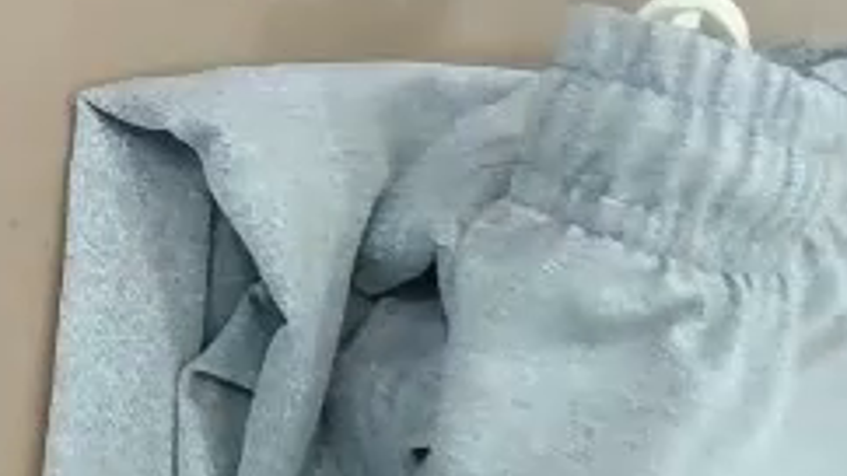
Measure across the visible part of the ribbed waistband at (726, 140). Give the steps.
Actual size ≈ 4.0 cm
Endpoints: (712, 264), (737, 48)
Size in the image = sqrt((737 - 712)^2 + (264 - 48)^2) = 217 px
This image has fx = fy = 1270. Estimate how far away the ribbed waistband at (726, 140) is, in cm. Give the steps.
Distance = focal length * actual size / size in the image = 1270 * 4.0 / 217 = 23.4 cm
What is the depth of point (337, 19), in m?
0.255
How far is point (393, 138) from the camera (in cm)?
25.9
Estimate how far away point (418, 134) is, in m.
0.264
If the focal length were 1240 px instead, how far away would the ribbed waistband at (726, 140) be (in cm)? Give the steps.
Distance = focal length * actual size / size in the image = 1240 * 4.0 / 217 = 22.9 cm
